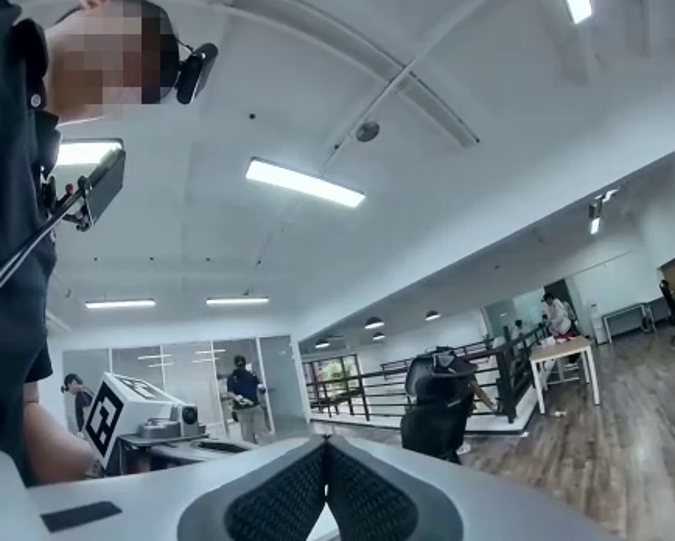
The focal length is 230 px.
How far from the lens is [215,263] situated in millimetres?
3666

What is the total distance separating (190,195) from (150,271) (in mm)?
1775

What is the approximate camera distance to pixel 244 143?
223.1 centimetres

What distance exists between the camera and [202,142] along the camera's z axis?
6.782ft

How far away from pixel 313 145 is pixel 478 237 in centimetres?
201.7

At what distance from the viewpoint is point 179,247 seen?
10.309 ft

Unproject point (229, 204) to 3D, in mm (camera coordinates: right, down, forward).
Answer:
(-1335, -867, 2820)

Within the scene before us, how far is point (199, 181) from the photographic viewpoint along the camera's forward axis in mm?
2412

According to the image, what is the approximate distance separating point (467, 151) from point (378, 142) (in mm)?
1060

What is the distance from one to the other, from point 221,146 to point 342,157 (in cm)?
128.9

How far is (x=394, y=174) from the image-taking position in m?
2.972

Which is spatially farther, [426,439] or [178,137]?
[178,137]

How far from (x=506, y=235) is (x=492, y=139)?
1120 mm

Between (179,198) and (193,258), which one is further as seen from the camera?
(193,258)

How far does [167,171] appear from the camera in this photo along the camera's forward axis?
2.162 metres

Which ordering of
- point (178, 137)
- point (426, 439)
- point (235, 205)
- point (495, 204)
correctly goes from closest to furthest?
point (426, 439) < point (178, 137) < point (495, 204) < point (235, 205)

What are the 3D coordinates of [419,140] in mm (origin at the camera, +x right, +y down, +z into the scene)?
(917, -1494, 2551)

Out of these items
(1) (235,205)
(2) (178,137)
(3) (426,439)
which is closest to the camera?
(3) (426,439)

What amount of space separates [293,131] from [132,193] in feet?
6.265

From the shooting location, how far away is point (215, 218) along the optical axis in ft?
9.634

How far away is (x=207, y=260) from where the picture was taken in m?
3.545

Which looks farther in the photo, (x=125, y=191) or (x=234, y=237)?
(x=234, y=237)

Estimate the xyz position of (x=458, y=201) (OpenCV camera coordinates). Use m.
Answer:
(1.414, -0.854, 2.673)
